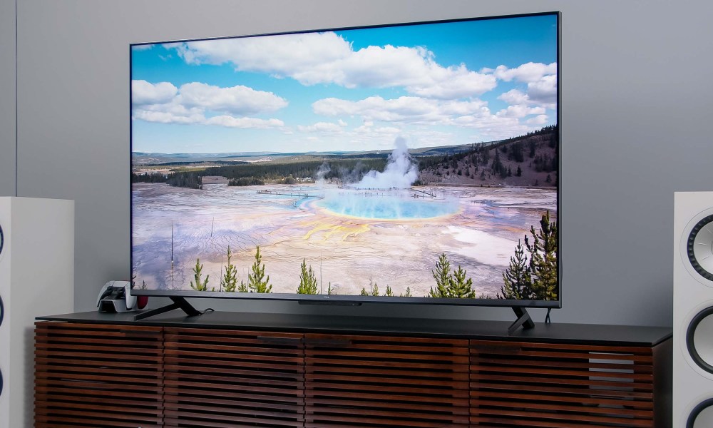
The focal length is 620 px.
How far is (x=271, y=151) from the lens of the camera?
268cm

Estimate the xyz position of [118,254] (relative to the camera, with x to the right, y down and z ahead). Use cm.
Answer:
(-123, 21, 320)

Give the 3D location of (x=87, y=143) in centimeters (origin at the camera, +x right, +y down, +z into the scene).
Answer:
(-141, -37, 327)

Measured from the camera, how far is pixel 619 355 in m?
2.10

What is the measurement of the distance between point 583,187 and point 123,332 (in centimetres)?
204

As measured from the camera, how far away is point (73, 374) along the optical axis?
265 centimetres

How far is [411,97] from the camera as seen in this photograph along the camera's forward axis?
2518 mm

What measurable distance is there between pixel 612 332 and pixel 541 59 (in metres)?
1.06

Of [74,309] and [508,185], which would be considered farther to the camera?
[74,309]

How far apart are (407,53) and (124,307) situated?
5.69 ft

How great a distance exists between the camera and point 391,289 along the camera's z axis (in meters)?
2.51

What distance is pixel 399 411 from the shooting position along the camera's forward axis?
2.30m

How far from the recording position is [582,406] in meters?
2.14

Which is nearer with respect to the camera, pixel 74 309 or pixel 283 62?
pixel 283 62

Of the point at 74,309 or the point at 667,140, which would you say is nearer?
the point at 667,140

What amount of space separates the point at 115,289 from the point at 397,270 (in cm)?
138

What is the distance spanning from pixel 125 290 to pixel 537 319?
1.88 metres

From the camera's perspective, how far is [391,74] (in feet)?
8.34

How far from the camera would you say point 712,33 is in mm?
2545

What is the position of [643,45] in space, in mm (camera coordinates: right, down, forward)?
(1208, -710, 2619)

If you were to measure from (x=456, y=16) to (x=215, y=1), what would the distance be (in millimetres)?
1208
